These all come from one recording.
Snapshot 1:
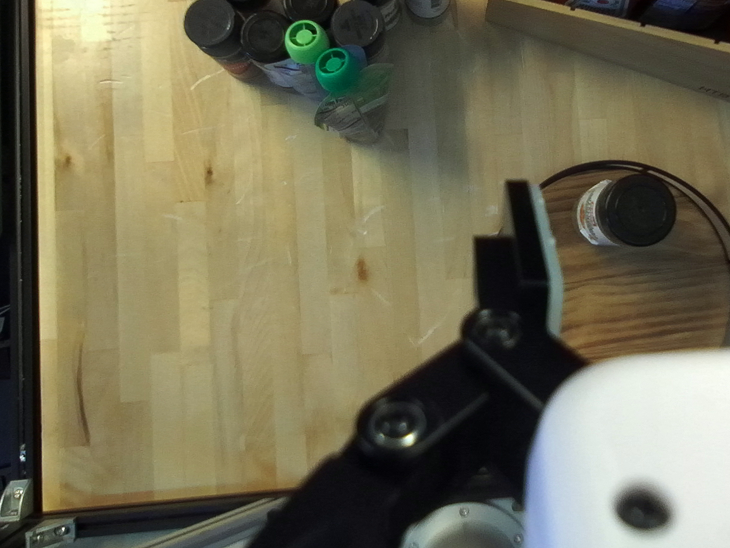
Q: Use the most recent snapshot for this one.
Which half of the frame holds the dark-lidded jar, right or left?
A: left
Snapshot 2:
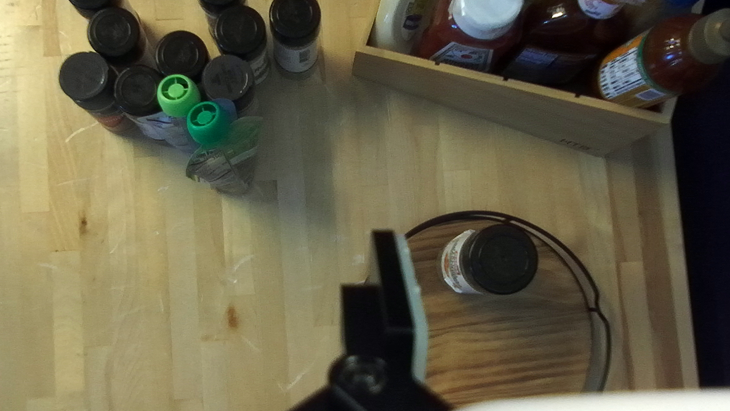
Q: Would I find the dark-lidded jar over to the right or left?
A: left
